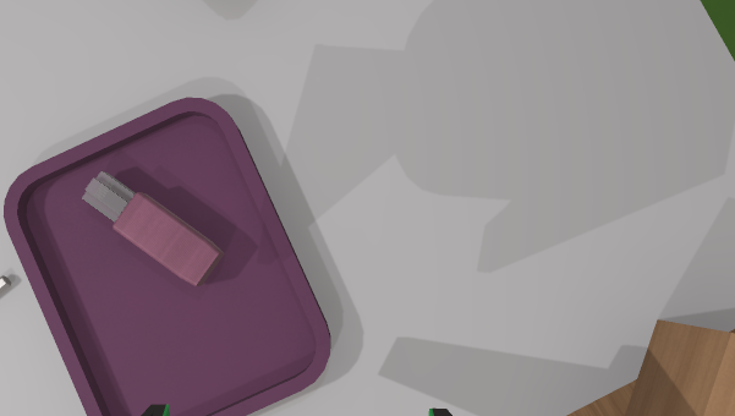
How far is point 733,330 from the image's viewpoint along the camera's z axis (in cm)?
24.4

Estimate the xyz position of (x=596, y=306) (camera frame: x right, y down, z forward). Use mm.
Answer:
(79, 34, 243)

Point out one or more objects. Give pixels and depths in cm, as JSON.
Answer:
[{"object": "plug", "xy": [154, 229], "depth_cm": 22.4}, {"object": "tray", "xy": [148, 310], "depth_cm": 23.4}]

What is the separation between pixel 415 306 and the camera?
24.1 cm

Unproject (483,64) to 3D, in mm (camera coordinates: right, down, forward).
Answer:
(41, -51, 249)

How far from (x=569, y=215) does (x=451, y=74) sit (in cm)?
6.5

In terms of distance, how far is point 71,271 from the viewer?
23.4 centimetres

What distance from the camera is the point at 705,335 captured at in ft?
0.692

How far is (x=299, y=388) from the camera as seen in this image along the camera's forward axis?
227 millimetres

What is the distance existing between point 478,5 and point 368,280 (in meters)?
0.105

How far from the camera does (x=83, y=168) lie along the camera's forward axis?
237 millimetres

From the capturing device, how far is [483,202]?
0.802 feet

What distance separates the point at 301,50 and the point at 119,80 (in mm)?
67

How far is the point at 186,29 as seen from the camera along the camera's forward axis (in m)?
0.246
